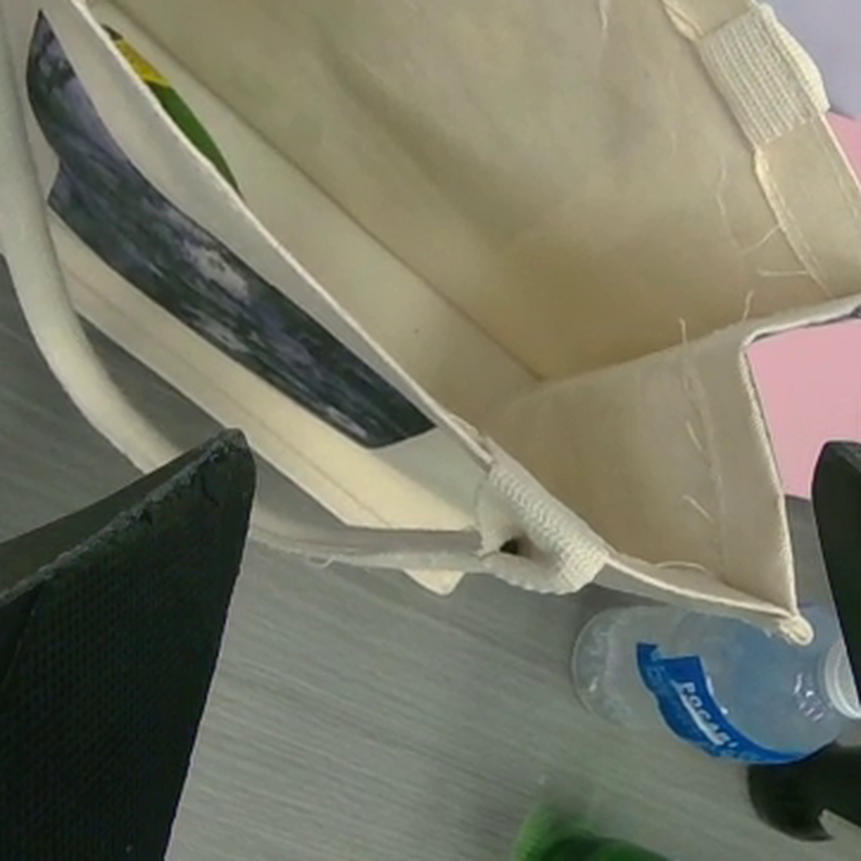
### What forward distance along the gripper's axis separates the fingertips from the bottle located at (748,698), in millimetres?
For the fingertips to be even with the bottle located at (748,698), the arm must advance 54 millimetres.

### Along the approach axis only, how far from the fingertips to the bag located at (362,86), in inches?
Counting only the direction the gripper points, the bag located at (362,86) is ahead of the jaw tips by 11.7 inches.

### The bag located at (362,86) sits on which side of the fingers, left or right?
To grasp the bag located at (362,86), the jaws have to slide left.

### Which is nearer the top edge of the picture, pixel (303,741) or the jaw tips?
The jaw tips are nearer the top of the picture than pixel (303,741).

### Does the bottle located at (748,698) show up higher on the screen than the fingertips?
No.

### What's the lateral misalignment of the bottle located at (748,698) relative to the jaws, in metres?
With respect to the gripper tips, the lateral displacement of the bottle located at (748,698) is 0.081 metres right.

